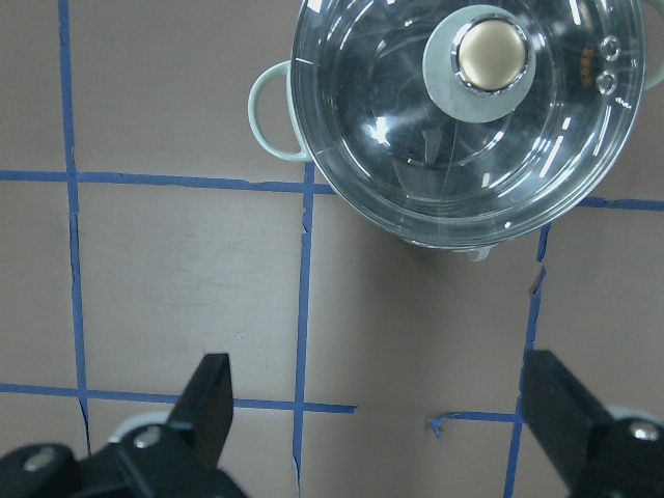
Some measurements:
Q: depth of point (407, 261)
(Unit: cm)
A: roughly 49.8 cm
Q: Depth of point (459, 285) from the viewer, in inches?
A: roughly 19.7 in
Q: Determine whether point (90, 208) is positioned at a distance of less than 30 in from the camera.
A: yes
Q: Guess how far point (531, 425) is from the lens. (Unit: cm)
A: roughly 13.9 cm
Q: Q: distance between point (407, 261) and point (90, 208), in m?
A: roughly 0.327 m
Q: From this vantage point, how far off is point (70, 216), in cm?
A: roughly 49.6 cm
